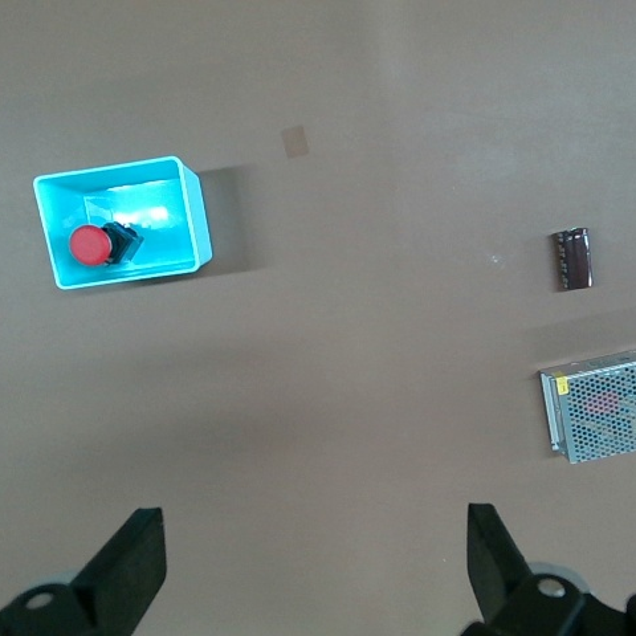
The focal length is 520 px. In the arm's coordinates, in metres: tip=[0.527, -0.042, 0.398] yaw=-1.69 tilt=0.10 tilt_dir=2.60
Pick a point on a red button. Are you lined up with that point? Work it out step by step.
Red button: pixel (89, 245)
Where the gripper would land: (357, 313)
Gap right in the picture ≈ -0.248 m
Gap up in the picture ≈ 0.081 m
Picture right, in the arm's axes = (cos(yaw), sin(yaw)) = (cos(-1.69), sin(-1.69)) = (-0.119, -0.993)
Picture up, in the arm's axes = (-sin(yaw), cos(yaw)) = (0.993, -0.119)
Move = gap right × picture right + gap up × picture up = -0.248 × (-0.119, -0.993) + 0.081 × (0.993, -0.119) = (0.110, 0.237) m
Goal = tip + move = (0.527, -0.042) + (0.110, 0.237) = (0.637, 0.195) m
Length of the move = √(0.110² + 0.237²) = 0.261 m
Lined up (within 0.02 m)? 0.261 ≥ 0.02, so no
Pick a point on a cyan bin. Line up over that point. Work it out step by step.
Cyan bin: pixel (196, 219)
Where the gripper would land: (357, 313)
Gap right in the picture ≈ -0.156 m
Gap up in the picture ≈ 0.104 m
Picture right, in the arm's axes = (cos(yaw), sin(yaw)) = (cos(-1.69), sin(-1.69)) = (-0.119, -0.993)
Picture up, in the arm's axes = (-sin(yaw), cos(yaw)) = (0.993, -0.119)
Move = gap right × picture right + gap up × picture up = -0.156 × (-0.119, -0.993) + 0.104 × (0.993, -0.119) = (0.122, 0.143) m
Goal = tip + move = (0.527, -0.042) + (0.122, 0.143) = (0.649, 0.101) m
Length of the move = √(0.122² + 0.143²) = 0.188 m
Already lined up (within 0.02 m)? 0.188 ≥ 0.02, so no
